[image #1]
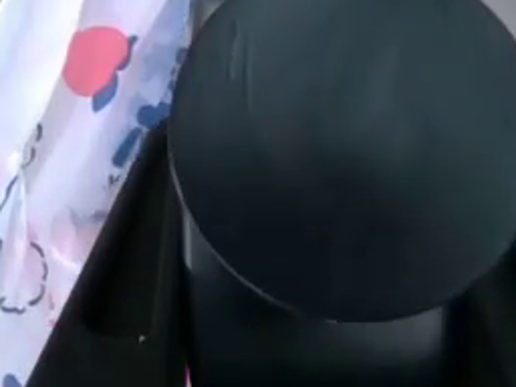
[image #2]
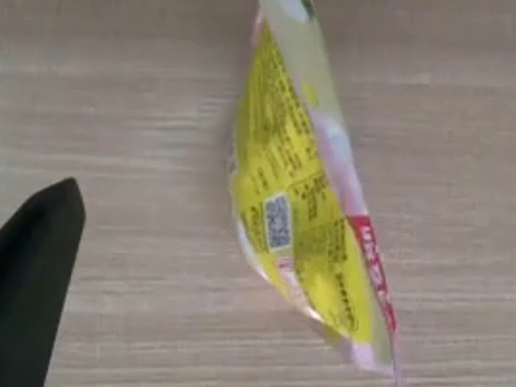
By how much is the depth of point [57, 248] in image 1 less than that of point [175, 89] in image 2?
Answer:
128 millimeters
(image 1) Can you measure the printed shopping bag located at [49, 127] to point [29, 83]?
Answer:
27 millimeters
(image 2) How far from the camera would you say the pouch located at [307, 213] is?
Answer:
247 millimeters
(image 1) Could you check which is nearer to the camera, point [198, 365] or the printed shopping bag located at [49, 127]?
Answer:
point [198, 365]
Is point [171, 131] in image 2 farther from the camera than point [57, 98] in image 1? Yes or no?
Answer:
yes
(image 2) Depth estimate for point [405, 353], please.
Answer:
365 millimeters
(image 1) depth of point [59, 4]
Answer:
196 millimeters
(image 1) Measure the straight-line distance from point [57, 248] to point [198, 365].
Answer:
168 millimeters
